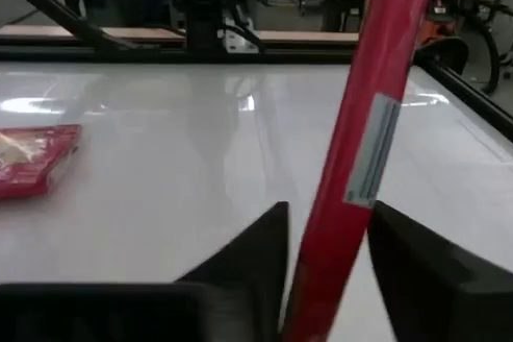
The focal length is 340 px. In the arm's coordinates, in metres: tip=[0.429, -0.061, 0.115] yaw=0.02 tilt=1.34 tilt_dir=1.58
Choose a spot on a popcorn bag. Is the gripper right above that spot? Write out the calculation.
Popcorn bag: at (14, 159)
Going straight down, the gripper lands at: (326, 213)
Offset right in the image ≈ -0.240 m
Offset up in the image ≈ 0.147 m
Image right, in the arm's axes = (cos(yaw), sin(yaw)) = (cos(0.02), sin(0.02)) = (1.000, 0.020)
Image up, in the arm's axes = (-sin(yaw), cos(yaw)) = (-0.020, 1.000)
Move = offset right × image right + offset up × image up = -0.240 × (1.000, 0.020) + 0.147 × (-0.020, 1.000) = (-0.243, 0.142) m
Goal = tip + move = (0.429, -0.061) + (-0.243, 0.142) = (0.186, 0.081) m
Distance to move = √((-0.243)² + 0.142²) = 0.281 m
Lined up (within 0.02 m)? 0.281 ≥ 0.02, so no
